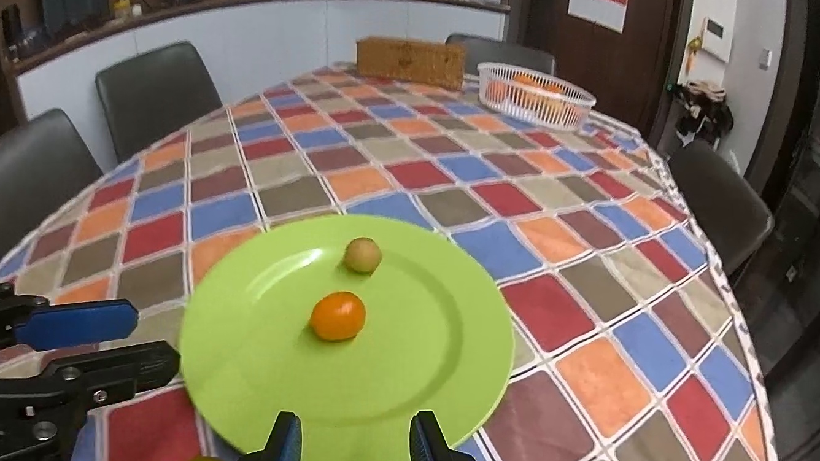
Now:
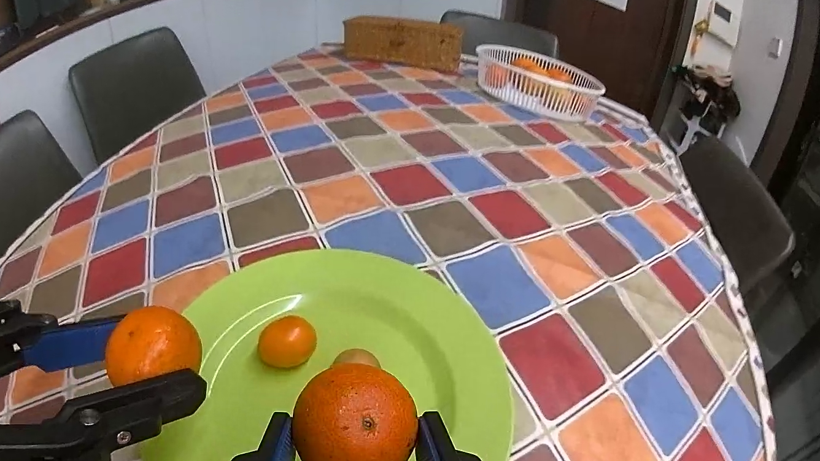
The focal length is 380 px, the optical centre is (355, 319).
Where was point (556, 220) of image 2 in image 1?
[547, 206]
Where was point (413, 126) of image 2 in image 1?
[420, 132]
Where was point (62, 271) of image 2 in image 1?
[100, 238]
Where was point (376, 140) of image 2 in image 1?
[388, 142]
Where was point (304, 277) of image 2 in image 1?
[330, 234]
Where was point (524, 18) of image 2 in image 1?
[525, 40]
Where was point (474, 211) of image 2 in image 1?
[474, 196]
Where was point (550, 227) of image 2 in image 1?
[542, 210]
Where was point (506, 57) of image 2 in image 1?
[505, 74]
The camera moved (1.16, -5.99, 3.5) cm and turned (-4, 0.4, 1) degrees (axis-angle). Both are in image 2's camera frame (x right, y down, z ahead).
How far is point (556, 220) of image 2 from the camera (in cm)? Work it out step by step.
Match in image 1: (547, 206)
Lens distortion: too large to triangulate
Estimated depth ≈ 33.7 cm
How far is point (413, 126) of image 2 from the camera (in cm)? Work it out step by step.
Match in image 1: (420, 132)
Lens distortion: too large to triangulate
Estimated depth ≈ 45.4 cm
